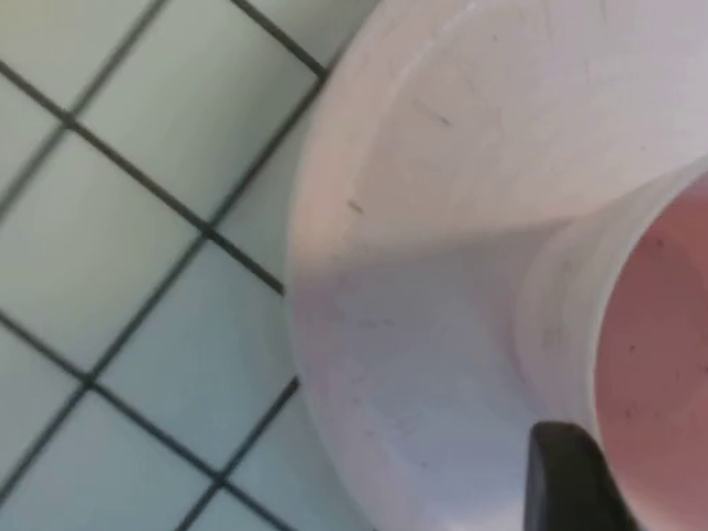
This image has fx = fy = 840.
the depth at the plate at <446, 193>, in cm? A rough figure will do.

Around 24 cm.

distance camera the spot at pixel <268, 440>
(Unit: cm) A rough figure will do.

Around 26 cm.

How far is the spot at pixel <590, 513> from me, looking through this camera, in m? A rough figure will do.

Around 0.09 m.

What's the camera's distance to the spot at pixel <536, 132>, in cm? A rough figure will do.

Around 24 cm.

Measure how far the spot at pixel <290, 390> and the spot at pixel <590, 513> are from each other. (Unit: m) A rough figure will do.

Around 0.18 m.

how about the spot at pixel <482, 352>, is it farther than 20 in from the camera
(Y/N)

N.

